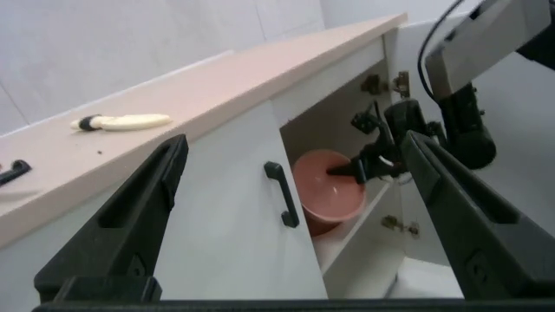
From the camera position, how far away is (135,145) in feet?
0.792

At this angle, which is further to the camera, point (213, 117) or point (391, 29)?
point (391, 29)

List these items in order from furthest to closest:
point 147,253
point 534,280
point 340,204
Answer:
1. point 340,204
2. point 147,253
3. point 534,280

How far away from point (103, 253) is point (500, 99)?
0.673 m

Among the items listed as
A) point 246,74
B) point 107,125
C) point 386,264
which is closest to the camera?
point 107,125

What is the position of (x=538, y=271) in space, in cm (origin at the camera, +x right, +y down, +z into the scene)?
(6.0, 2.6, 6.5)

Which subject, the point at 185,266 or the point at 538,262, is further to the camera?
the point at 185,266

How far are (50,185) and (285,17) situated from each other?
4.032 ft

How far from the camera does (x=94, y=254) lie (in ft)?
0.224

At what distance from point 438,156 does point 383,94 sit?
1.941 ft

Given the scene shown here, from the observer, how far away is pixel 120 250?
70 millimetres

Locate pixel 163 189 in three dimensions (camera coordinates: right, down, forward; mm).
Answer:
(-39, 10, 98)

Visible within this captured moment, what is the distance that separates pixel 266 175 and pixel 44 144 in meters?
0.293

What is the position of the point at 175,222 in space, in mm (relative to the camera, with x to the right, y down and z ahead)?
(-99, 61, 278)

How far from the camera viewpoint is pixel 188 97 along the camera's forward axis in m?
0.395

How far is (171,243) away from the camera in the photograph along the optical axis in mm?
277

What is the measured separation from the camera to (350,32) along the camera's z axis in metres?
0.559

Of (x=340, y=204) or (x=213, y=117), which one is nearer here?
(x=213, y=117)

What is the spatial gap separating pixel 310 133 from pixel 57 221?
0.707 metres

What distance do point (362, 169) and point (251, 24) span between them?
0.839 m

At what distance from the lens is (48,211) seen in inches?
7.86

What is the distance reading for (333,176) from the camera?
1.964 feet

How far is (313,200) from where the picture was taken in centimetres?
58.3
